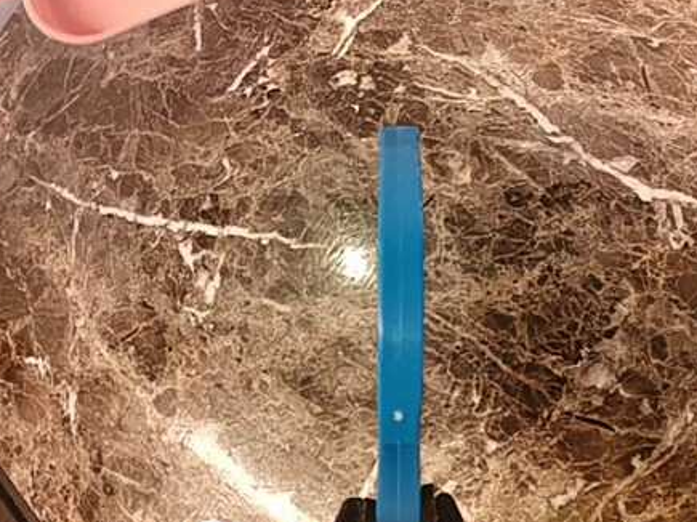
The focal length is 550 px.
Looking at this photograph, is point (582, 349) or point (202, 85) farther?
point (202, 85)

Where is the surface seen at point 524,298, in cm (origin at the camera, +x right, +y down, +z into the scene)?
(7.4, 1.6, 22.4)

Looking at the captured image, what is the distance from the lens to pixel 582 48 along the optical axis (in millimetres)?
246

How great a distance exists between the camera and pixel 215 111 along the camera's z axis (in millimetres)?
324

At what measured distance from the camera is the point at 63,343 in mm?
319

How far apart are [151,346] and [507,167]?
0.209 meters

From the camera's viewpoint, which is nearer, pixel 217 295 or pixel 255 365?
pixel 255 365

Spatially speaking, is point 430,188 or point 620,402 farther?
point 430,188

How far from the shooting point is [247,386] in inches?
10.28

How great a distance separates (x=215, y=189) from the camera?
304mm

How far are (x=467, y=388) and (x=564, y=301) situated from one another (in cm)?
5.5

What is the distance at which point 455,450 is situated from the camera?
216 millimetres

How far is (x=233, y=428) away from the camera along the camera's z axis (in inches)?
10.13

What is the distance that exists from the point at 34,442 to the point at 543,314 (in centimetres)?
31.6

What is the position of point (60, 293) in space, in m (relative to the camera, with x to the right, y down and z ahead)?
(-0.192, 0.023, 0.333)

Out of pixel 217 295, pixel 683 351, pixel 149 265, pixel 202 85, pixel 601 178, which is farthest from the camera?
pixel 202 85

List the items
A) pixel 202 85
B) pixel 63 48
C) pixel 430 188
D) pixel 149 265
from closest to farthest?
pixel 430 188, pixel 149 265, pixel 202 85, pixel 63 48

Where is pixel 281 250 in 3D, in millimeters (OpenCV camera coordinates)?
(-34, -5, 276)

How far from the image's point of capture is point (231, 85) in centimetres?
32.6

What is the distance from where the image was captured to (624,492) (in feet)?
0.607

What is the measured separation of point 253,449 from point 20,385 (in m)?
0.196

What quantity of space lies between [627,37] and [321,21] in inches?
7.07

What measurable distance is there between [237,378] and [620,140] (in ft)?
0.706
